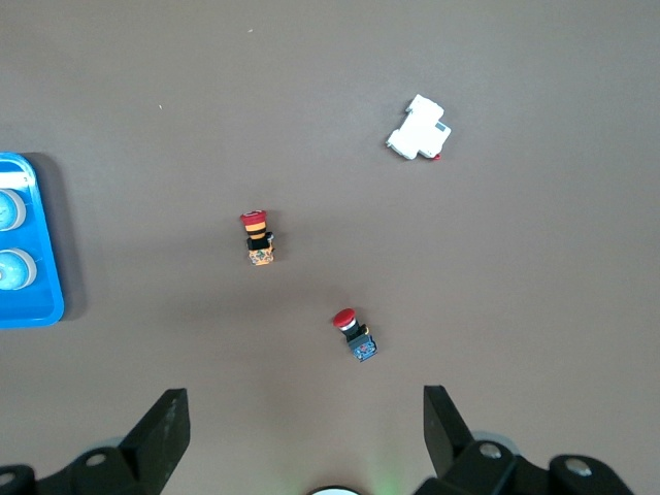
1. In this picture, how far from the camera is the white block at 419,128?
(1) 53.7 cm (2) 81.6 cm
1
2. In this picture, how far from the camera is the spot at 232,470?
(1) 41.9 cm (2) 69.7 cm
2
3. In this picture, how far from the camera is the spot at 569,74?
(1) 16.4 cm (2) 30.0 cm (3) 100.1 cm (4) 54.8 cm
4
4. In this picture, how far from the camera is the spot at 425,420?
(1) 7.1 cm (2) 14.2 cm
2
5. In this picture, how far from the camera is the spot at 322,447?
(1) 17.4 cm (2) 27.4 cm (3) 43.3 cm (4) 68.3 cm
4
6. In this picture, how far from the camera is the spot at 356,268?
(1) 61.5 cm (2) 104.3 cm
1
